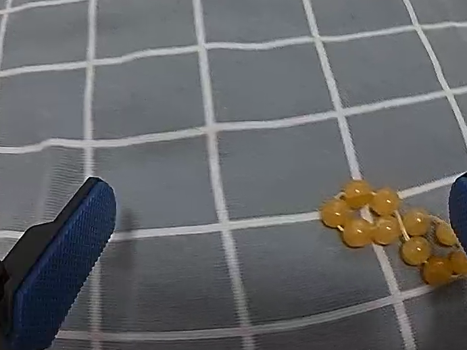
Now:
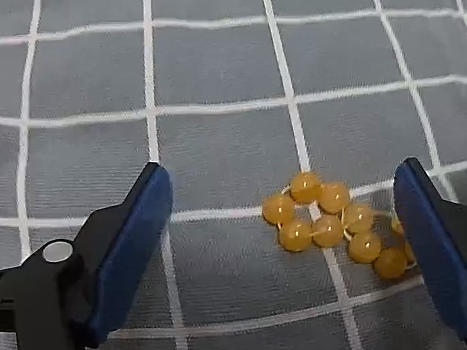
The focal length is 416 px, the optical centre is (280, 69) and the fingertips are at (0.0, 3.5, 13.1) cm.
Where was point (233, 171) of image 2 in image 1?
[291, 180]
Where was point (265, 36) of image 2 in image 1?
[312, 55]
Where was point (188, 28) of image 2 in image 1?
[241, 50]
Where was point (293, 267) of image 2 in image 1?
[349, 266]
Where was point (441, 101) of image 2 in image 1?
out of view
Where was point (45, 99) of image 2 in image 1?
[107, 121]
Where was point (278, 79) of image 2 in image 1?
[327, 94]
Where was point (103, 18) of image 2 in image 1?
[158, 43]
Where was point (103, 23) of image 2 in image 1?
[158, 48]
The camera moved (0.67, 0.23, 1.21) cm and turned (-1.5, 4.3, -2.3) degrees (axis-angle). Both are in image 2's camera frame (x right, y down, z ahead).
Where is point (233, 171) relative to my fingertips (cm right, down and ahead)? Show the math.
Match in image 1: (291, 180)
Lens distortion: small
Corrected for the turn = (291, 180) rotated by (1.5, -4.3, 2.3) degrees = (256, 168)
Disparity in x = 256 − 233 = 23 px
Pixels from centre = 256 − 280 = -24 px
Depth = (focal length × move right − pixels from centre × move ahead) ÷ disparity = (416 × 0.67 − (-24) × 1.21) ÷ 23 = (278.72 − (-29.04)) ÷ 23 = 307.76 ÷ 23 = 13.4 cm
Right of the camera = (x − centre x) × depth ÷ focal length = (233 − 280) × 13.4 ÷ 416 = -1.5 cm
Down from the camera = (y − centre y) × depth ÷ focal length = (171 − 69) × 13.4 ÷ 416 = 3.3 cm
From the fingertips = (right, down, depth) − fingertips = (-1.5, 3.3, 13.4) − (0.0, 3.5, 13.1) = (-1.5, -0.2, 0.3) cm
Is that point where the fingertips would close? yes
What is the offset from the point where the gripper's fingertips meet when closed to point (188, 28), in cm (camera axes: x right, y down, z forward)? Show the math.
Match in image 1: (241, 50)
Lens distortion: small
Corrected for the turn = (241, 50) rotated by (1.5, -4.3, 2.3) degrees = (210, 37)
Disparity in x = 210 − 188 = 22 px
Pixels from centre = 210 − 280 = -70 px
Depth = (focal length × move right − pixels from centre × move ahead) ÷ disparity = (416 × 0.67 − (-70) × 1.21) ÷ 22 = (278.72 − (-84.7)) ÷ 22 = 363.42 ÷ 22 = 16.5 cm
Right of the camera = (x − centre x) × depth ÷ focal length = (188 − 280) × 16.5 ÷ 416 = -3.6 cm
Down from the camera = (y − centre y) × depth ÷ focal length = (28 − 69) × 16.5 ÷ 416 = -1.6 cm
From the fingertips = (right, down, depth) − fingertips = (-3.6, -1.6, 16.5) − (0.0, 3.5, 13.1) = (-3.6, -5.1, 3.4) cm
Is that point where the fingertips would close? no
